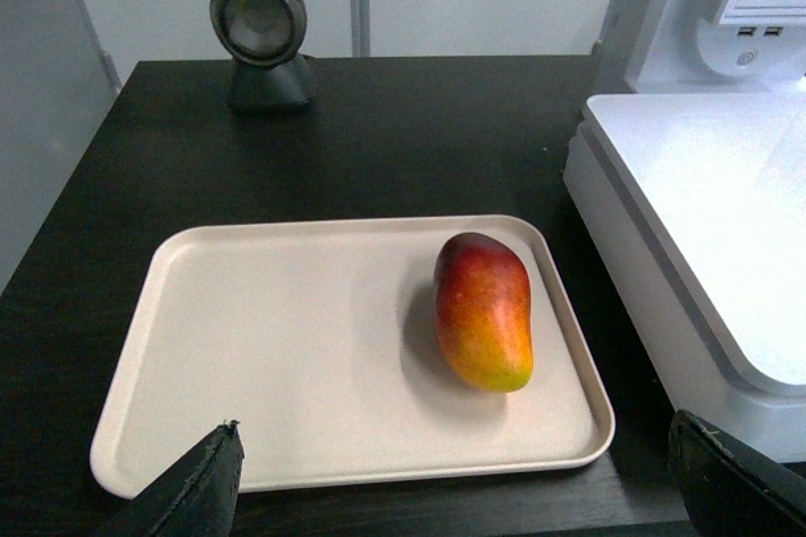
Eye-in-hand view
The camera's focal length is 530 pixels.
> Please say distance from gripper finger tip until the beige tray.
267 mm
